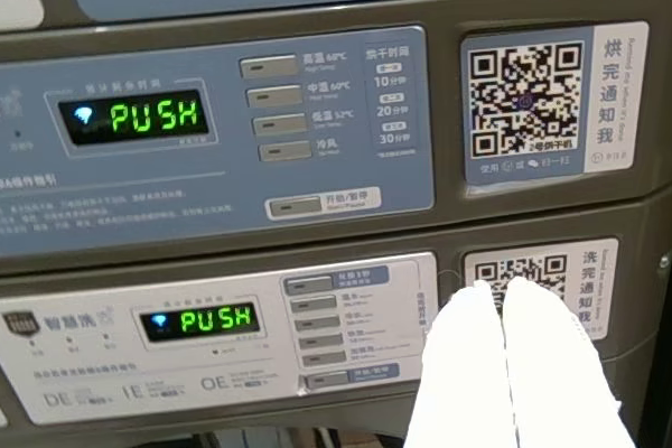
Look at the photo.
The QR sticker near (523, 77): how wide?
Approximately 6.3 cm.
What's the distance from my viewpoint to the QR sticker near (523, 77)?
Approximately 38.7 cm.
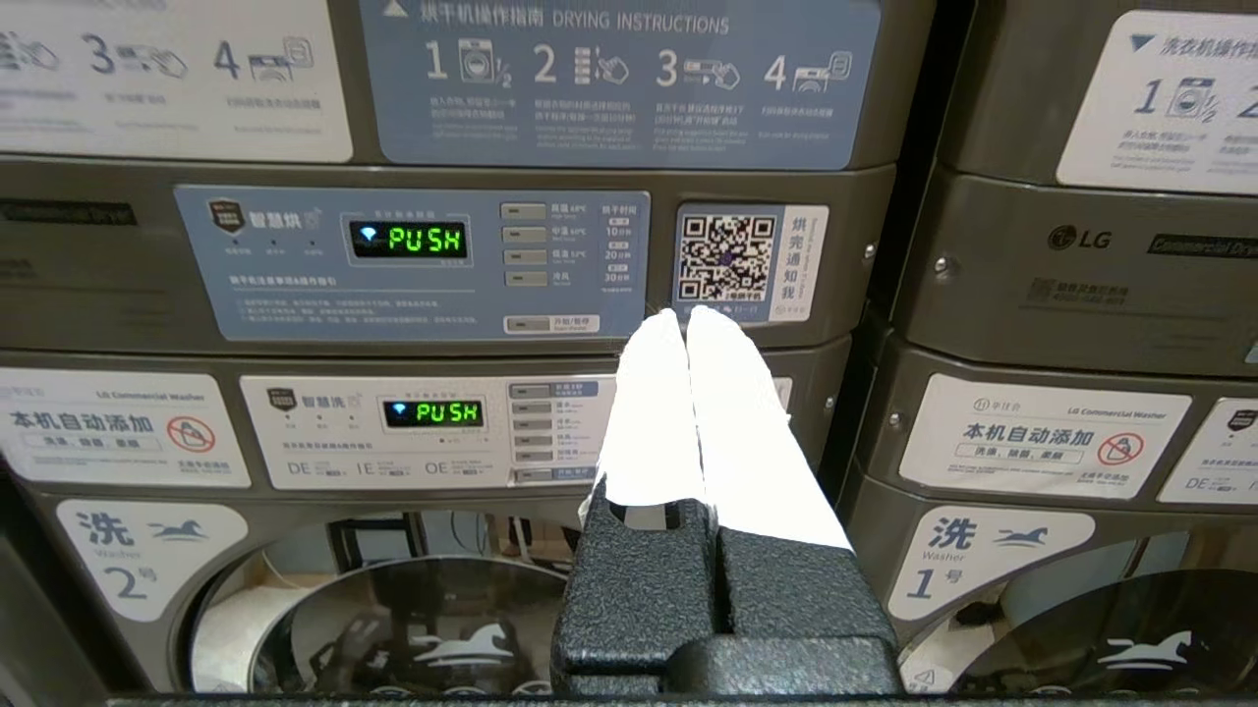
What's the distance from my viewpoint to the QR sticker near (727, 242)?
Approximately 42.3 cm.
